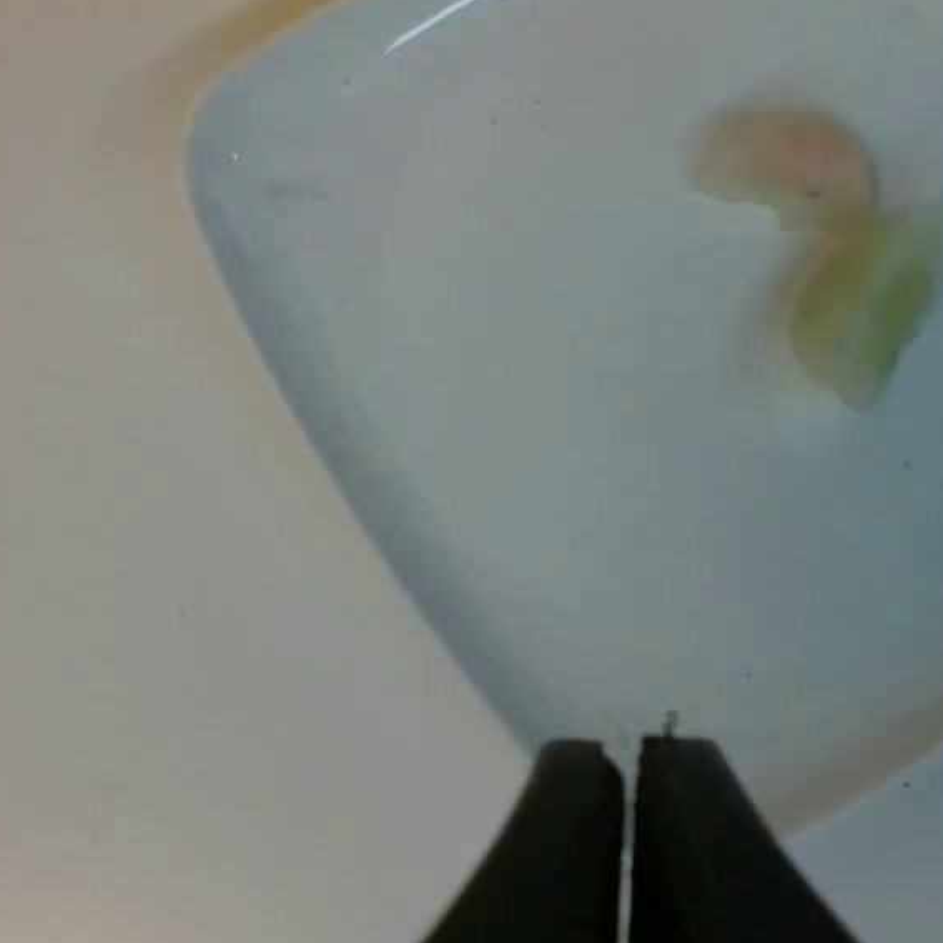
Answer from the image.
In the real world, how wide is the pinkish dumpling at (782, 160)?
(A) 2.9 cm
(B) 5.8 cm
(A) 2.9 cm
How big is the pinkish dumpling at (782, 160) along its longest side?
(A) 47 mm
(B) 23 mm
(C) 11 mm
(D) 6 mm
(A) 47 mm
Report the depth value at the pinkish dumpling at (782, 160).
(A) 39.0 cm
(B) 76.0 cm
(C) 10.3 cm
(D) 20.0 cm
(A) 39.0 cm
